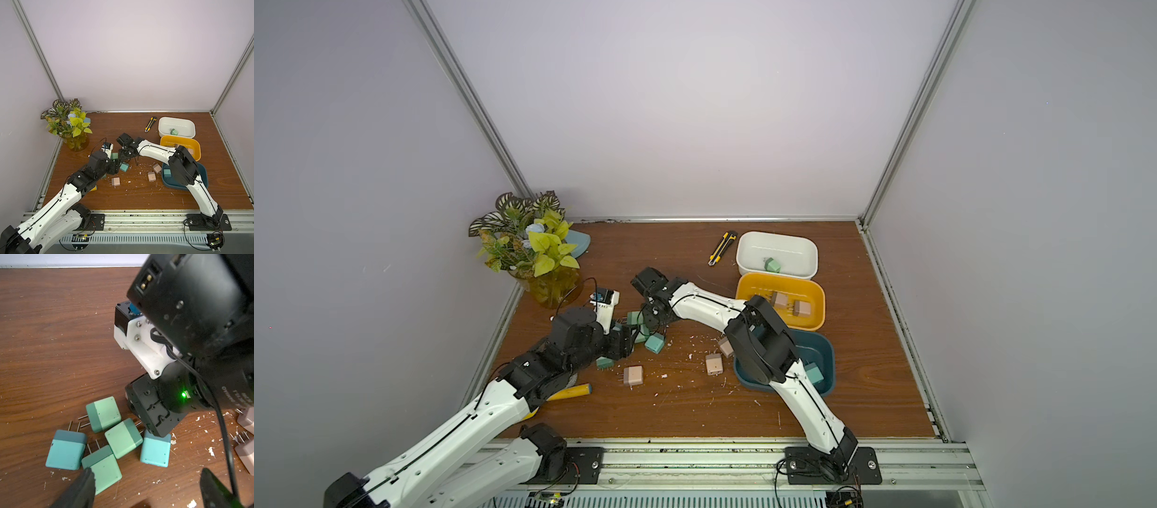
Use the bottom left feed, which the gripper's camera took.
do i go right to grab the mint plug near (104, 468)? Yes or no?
No
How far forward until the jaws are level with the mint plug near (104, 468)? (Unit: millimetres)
Around 71 mm
